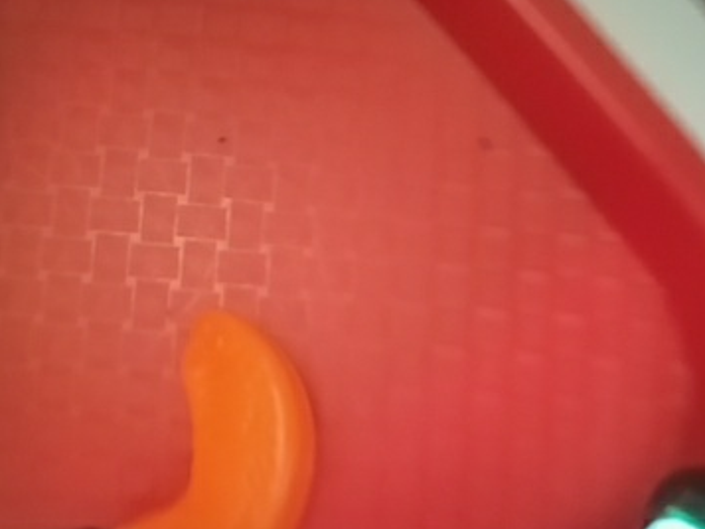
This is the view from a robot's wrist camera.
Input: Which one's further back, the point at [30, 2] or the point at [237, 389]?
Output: point at [30, 2]
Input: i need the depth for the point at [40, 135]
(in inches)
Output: 5.1
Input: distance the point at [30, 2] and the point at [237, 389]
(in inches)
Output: 3.4
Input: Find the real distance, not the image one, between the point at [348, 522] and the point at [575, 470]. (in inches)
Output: 1.8
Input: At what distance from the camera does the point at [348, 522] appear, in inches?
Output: 4.6
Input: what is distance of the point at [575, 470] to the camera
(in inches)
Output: 4.8
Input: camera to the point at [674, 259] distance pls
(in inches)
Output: 4.9
